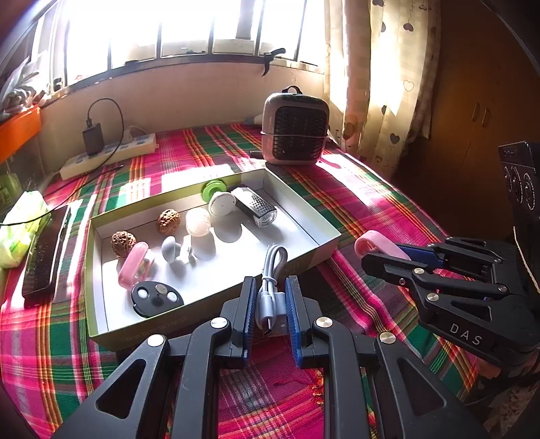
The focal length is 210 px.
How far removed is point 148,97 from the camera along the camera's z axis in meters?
0.392

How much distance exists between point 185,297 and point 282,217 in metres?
0.151

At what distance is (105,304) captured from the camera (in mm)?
142

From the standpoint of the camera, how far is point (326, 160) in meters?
0.424

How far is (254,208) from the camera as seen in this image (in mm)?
235

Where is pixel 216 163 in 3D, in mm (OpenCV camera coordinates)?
(-96, -119, 355)

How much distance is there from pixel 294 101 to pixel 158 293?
0.324 metres

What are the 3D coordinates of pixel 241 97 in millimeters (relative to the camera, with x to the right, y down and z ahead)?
(-83, -385, 517)

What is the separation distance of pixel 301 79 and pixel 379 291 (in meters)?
0.661

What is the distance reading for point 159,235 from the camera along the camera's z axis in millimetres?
214

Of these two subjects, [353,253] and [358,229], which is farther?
[358,229]

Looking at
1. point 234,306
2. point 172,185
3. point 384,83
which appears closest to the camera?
point 234,306

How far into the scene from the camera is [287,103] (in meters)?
0.290

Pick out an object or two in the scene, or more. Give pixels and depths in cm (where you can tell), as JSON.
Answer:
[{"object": "black disc", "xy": [157, 299], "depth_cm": 14.1}, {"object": "white round case", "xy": [222, 203], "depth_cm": 23.7}, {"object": "coiled grey USB cable", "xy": [272, 280]}, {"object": "pink clip", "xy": [132, 265], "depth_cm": 15.6}, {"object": "black remote", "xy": [46, 253]}, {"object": "shallow box", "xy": [322, 222], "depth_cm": 21.8}]

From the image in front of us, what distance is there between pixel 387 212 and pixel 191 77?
561 mm

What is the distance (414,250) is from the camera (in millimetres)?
130

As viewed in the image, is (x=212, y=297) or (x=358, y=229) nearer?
(x=212, y=297)

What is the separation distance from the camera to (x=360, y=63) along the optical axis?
13.94 inches
